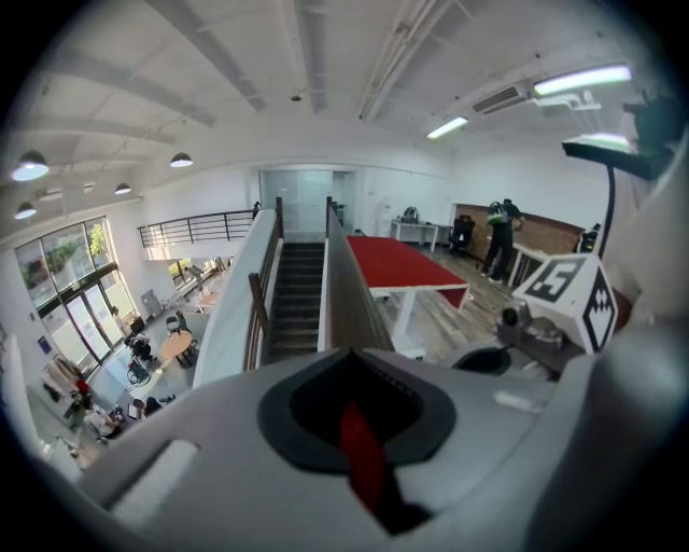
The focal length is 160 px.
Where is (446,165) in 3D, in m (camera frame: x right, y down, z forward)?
(2.726, -2.799, 3.490)

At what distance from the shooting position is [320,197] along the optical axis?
4767 mm

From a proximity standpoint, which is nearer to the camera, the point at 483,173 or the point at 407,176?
the point at 483,173

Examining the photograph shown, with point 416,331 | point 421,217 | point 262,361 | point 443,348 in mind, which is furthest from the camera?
point 421,217

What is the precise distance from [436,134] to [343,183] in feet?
11.240

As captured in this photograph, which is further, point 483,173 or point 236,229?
point 236,229

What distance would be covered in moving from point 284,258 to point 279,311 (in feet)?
4.162

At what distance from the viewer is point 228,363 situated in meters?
1.517

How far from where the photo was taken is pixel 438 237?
406.1 centimetres

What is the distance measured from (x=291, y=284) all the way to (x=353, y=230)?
2683 millimetres

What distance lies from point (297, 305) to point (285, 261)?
3.622 ft

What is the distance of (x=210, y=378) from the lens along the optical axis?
116.6 cm

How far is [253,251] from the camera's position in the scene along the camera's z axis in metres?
2.428

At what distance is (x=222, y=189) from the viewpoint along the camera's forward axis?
3.195 meters

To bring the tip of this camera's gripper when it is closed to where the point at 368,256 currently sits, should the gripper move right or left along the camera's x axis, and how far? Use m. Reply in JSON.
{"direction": "right", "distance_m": 0.144}

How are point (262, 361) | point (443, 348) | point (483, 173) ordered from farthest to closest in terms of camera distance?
point (483, 173) > point (262, 361) > point (443, 348)

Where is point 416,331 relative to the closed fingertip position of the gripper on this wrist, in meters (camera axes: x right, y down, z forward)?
(0.603, 0.480, 1.164)

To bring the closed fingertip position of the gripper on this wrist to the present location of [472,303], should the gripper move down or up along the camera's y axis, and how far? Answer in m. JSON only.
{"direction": "down", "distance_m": 0.351}

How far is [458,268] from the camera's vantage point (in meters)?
2.615

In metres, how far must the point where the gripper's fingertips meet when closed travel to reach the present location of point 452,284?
0.748

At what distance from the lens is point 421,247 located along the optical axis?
3.942 m

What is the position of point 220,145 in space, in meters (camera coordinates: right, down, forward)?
(-3.005, -3.005, 2.727)

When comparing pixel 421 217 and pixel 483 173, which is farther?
pixel 421 217

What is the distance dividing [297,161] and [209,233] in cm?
289.6

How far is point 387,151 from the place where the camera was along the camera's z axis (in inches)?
130.87

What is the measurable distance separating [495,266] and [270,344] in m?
4.123

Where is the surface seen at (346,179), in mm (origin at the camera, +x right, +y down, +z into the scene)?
(43, -3031, 5042)
